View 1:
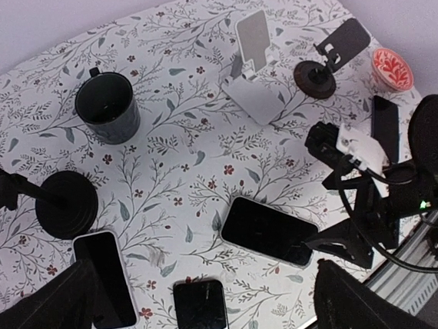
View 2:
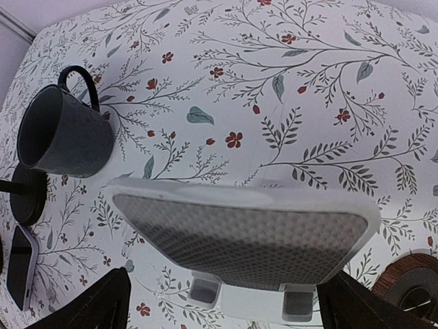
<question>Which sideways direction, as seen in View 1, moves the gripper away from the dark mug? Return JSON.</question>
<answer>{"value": "right"}</answer>
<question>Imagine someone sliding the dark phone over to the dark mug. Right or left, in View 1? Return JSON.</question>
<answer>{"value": "left"}</answer>
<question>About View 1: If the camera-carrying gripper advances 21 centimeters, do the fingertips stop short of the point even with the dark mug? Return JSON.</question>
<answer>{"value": true}</answer>
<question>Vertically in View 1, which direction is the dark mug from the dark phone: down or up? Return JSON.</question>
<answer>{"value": "up"}</answer>
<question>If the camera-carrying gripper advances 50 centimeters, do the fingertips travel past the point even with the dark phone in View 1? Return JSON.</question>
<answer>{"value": true}</answer>
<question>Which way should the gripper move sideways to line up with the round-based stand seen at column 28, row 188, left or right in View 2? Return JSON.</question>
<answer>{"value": "left"}</answer>
